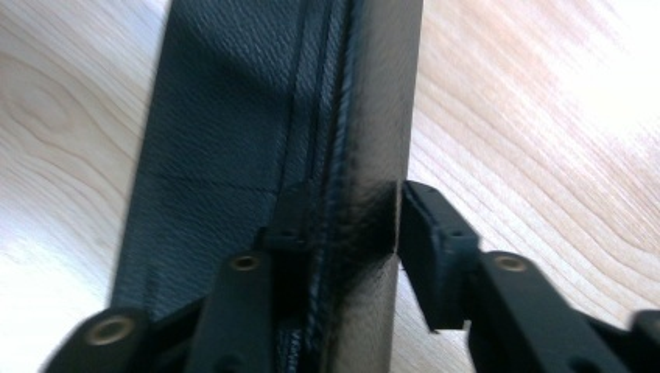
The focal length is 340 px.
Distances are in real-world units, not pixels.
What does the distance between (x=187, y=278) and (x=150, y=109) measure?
0.071m

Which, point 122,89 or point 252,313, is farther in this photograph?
point 122,89

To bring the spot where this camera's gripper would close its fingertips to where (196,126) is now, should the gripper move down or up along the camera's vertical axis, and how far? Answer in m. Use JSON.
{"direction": "up", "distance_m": 0.031}

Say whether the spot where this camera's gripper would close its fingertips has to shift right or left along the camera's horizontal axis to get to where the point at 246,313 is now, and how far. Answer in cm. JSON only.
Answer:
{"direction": "left", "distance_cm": 2.2}

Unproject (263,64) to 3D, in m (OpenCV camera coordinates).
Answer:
(-0.028, -0.051, 0.142)

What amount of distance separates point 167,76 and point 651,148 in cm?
22.2

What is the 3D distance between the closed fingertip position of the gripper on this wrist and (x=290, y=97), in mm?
55

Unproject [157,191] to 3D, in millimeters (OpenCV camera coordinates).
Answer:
(-68, 2, 134)

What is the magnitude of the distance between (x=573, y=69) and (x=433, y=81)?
7.0 centimetres

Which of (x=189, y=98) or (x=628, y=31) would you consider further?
(x=628, y=31)

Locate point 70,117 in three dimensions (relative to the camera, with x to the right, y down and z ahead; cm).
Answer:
(-10.5, -2.8, 13.7)

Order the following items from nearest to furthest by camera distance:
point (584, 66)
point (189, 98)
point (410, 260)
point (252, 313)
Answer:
point (252, 313)
point (410, 260)
point (189, 98)
point (584, 66)

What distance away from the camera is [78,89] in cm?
13.8

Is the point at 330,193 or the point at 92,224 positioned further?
the point at 92,224

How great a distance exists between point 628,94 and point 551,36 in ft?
0.151

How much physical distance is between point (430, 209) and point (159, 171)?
0.107 metres

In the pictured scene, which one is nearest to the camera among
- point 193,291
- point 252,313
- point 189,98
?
point 252,313

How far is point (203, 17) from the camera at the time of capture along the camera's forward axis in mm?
140

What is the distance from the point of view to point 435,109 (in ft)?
0.500

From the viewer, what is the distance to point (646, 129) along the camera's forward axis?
16.0 centimetres

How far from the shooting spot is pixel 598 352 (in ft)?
0.149

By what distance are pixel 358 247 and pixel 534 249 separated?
114mm

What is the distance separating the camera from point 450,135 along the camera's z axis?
5.96 inches

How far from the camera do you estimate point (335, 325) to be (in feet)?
0.208

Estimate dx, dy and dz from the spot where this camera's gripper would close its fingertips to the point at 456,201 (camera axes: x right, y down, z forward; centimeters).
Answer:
(4.7, 0.0, 3.6)

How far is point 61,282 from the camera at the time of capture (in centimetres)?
12.9

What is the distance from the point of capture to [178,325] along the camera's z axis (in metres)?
0.063
